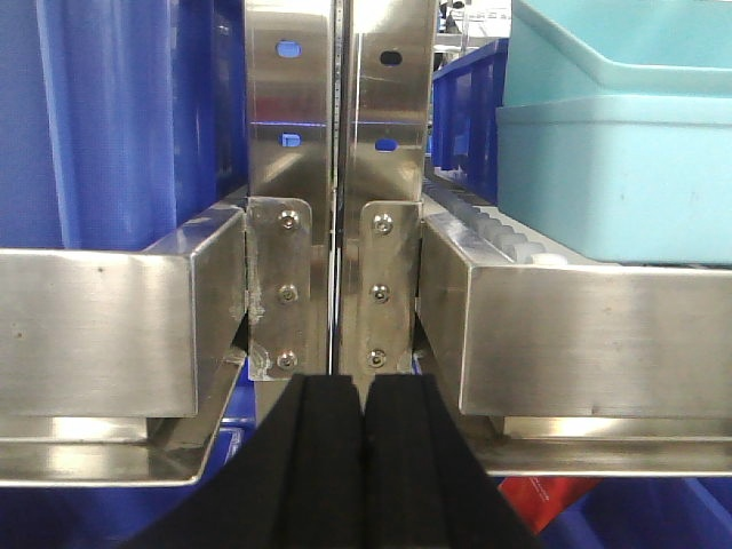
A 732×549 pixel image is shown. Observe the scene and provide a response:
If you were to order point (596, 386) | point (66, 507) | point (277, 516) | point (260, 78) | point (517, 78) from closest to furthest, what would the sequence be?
point (277, 516), point (596, 386), point (260, 78), point (517, 78), point (66, 507)

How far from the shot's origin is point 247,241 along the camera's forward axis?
336 mm

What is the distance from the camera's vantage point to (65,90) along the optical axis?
242 millimetres

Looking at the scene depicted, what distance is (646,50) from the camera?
55.9 centimetres

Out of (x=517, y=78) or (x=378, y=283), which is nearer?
(x=378, y=283)

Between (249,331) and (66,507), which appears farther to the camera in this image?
(66,507)

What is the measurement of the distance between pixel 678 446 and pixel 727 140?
0.567ft

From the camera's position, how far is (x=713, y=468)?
270 mm

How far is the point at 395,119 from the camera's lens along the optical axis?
336mm

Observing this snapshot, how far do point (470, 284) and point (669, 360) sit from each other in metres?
0.09

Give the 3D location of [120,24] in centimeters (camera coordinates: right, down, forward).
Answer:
(-10.1, -9.8, 24.7)

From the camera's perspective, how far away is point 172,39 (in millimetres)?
285

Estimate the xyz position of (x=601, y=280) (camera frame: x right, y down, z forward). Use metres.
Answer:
(0.105, 0.013, 0.239)

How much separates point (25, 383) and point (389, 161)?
220mm

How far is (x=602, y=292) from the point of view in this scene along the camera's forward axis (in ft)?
0.79

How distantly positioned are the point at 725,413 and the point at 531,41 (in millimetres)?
343

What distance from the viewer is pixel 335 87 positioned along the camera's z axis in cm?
32.6

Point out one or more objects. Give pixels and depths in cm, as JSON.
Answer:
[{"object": "bolted uprights", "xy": [383, 172], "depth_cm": 34.6}]
